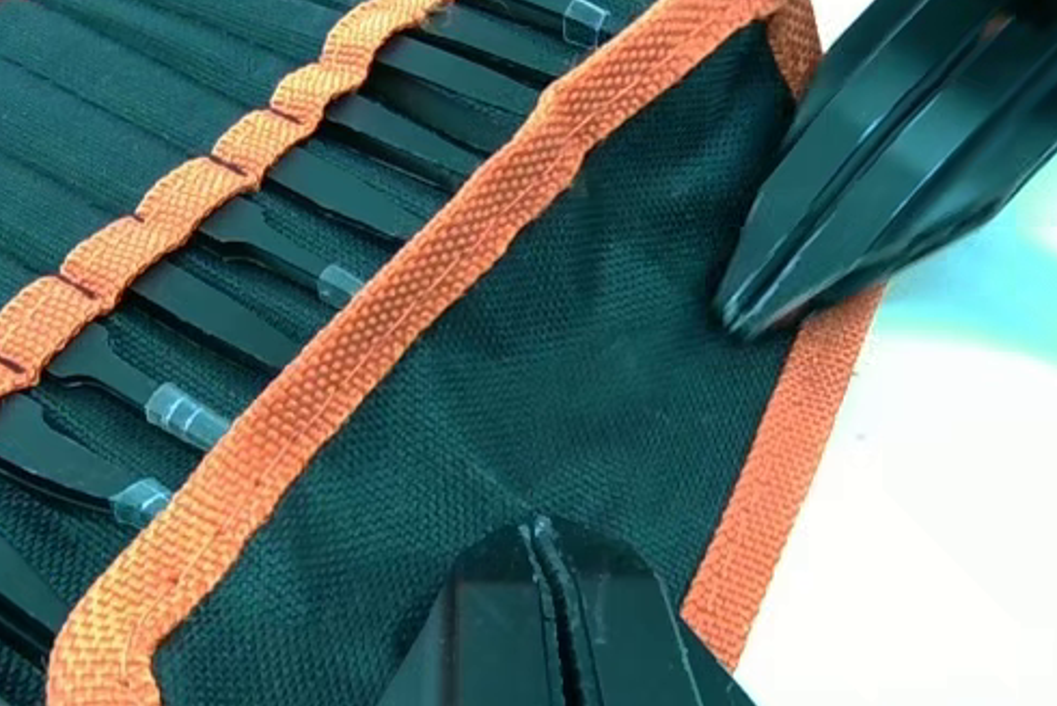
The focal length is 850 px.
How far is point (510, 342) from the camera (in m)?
0.113
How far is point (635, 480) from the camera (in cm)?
10.9
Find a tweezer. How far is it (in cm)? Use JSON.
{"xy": [989, 52], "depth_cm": 11.8}
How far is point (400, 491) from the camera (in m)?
0.099
